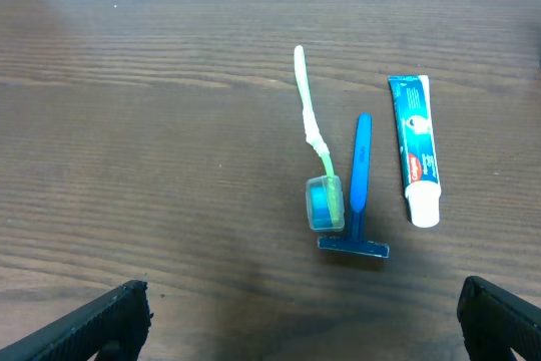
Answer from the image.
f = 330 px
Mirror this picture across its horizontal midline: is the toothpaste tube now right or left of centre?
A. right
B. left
A
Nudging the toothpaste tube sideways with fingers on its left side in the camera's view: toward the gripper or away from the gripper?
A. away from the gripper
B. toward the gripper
A
